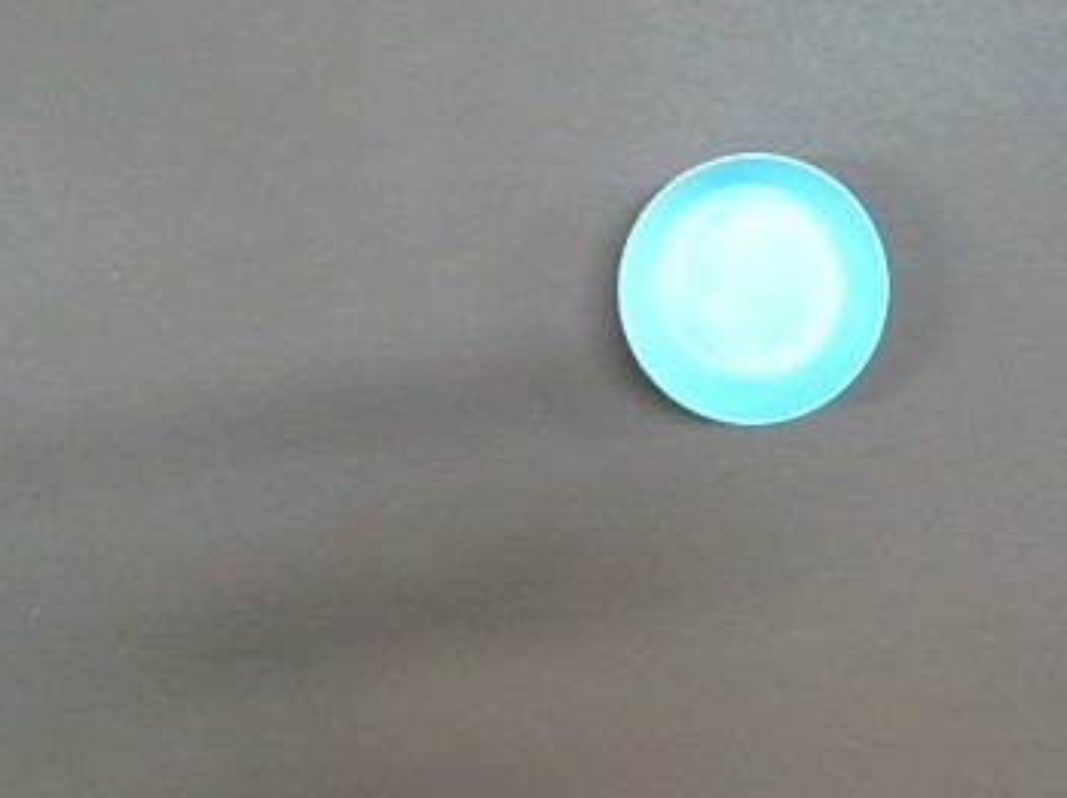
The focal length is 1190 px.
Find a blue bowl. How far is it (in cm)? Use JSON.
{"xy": [753, 264], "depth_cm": 55.8}
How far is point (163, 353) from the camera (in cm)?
57.0
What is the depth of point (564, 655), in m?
0.605
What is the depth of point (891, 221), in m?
0.557
